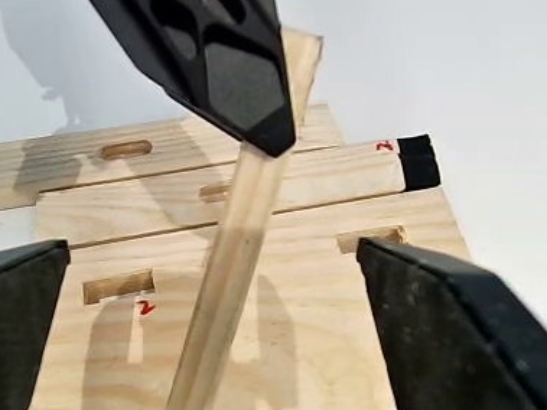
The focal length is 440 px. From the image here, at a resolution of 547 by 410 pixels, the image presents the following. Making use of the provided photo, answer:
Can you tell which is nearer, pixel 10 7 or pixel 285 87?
pixel 285 87

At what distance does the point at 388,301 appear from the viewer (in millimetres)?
92

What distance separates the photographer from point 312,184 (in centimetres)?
25.1

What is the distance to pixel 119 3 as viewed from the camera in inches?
3.30

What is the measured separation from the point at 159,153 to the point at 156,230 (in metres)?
0.048

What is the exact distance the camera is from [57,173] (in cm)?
23.5

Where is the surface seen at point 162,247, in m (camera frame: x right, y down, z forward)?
(-0.058, 0.022, 0.223)

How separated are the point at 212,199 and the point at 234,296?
13.3 cm

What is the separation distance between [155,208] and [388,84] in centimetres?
18.7

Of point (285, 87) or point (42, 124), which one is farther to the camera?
point (42, 124)

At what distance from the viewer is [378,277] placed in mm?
97

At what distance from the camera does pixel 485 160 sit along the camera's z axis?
30.5 cm

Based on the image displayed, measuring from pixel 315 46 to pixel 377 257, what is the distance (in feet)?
0.165

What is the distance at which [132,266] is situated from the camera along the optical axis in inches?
8.48

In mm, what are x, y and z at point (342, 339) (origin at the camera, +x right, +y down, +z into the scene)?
(33, 66, 218)

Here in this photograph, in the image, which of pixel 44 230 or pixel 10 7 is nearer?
pixel 44 230

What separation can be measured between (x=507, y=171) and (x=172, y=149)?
0.697 feet

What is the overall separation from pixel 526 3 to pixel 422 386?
383 mm

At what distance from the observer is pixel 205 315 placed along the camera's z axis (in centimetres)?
11.4

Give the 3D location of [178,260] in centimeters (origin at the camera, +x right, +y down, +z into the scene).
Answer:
(-4.9, 2.9, 22.1)

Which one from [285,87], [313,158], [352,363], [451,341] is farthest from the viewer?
[313,158]

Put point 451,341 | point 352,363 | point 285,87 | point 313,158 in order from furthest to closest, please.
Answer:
point 313,158 > point 352,363 > point 285,87 > point 451,341

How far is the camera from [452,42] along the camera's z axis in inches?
13.56
